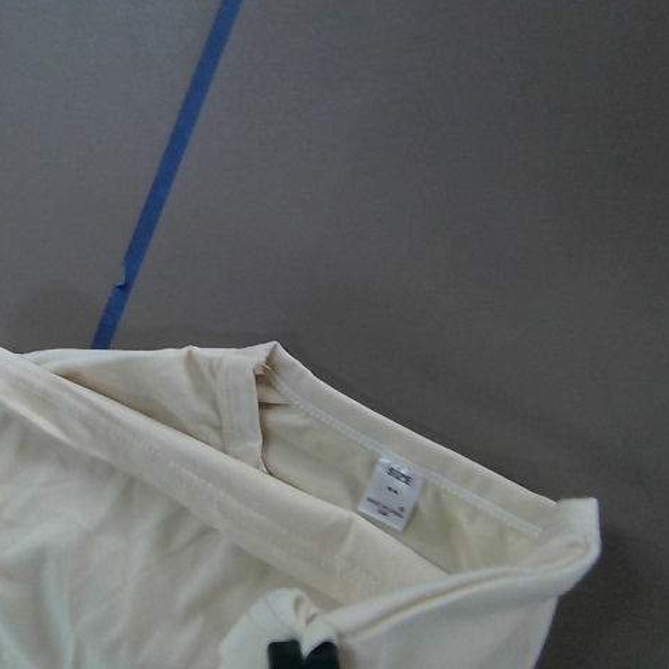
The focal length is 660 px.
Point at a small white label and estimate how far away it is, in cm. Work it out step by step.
Pixel: (391, 497)
Edge pixels: (380, 520), (403, 468)
Apparent size = √((403 − 380)² + (520 − 468)²) = 57 px
True size ≈ 2.5 cm
Distance from the camera = focal length × true size ÷ apparent size = 660 × 2.5 ÷ 57 = 28.9 cm
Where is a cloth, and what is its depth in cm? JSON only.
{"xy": [128, 509], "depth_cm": 31.0}
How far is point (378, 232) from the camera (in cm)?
28.2
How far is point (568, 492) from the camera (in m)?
0.258
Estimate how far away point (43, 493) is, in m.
0.317
